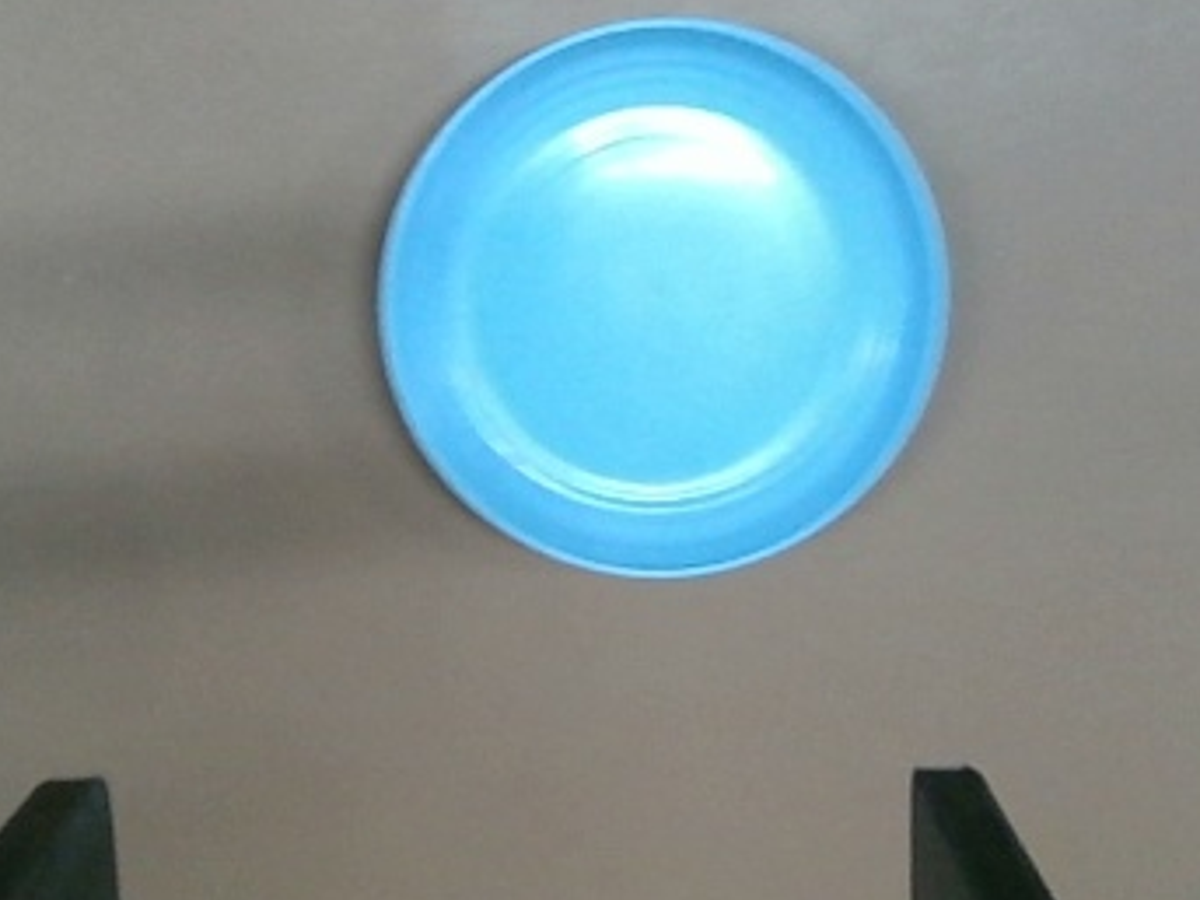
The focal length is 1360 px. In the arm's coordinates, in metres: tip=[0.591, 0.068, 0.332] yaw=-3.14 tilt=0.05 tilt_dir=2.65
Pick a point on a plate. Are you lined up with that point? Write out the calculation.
Plate: pixel (659, 281)
Where the gripper would land: (527, 347)
Offset right in the image ≈ 0.048 m
Offset up in the image ≈ 0.022 m
Image right, in the arm's axes = (cos(yaw), sin(yaw)) = (cos(-3.14), sin(-3.14)) = (-1.000, -0.002)
Image up, in the arm's axes = (-sin(yaw), cos(yaw)) = (0.002, -1.000)
Move = offset right × image right + offset up × image up = 0.048 × (-1.000, -0.002) + 0.022 × (0.002, -1.000) = (-0.048, -0.022) m
Target = tip + move = (0.591, 0.068) + (-0.048, -0.022) = (0.543, 0.046) m
Length of the move = √((-0.048)² + (-0.022)²) = 0.053 m
Lined up (within 0.02 m)? 0.053 ≥ 0.02, so no
